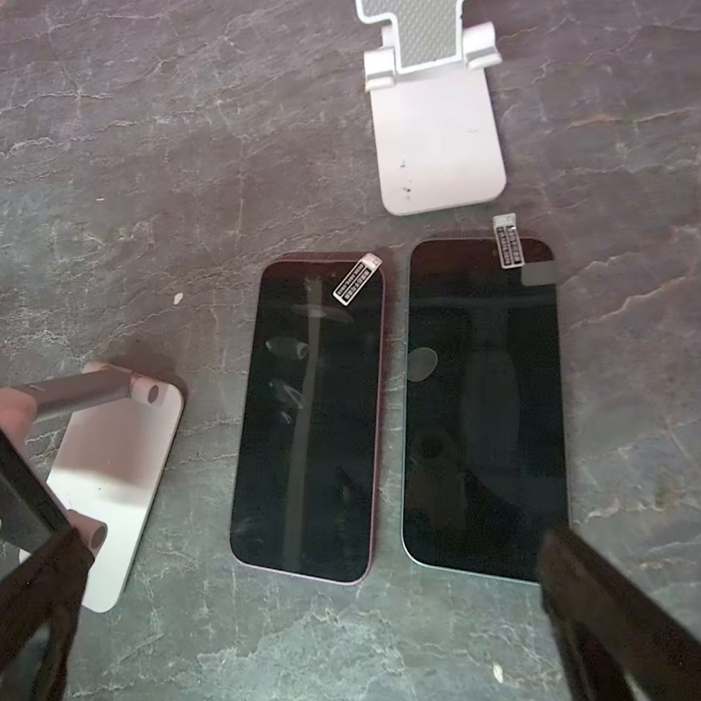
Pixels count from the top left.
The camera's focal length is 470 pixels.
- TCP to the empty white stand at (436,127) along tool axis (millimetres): 220
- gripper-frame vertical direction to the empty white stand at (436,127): up
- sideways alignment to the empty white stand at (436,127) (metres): right 0.07
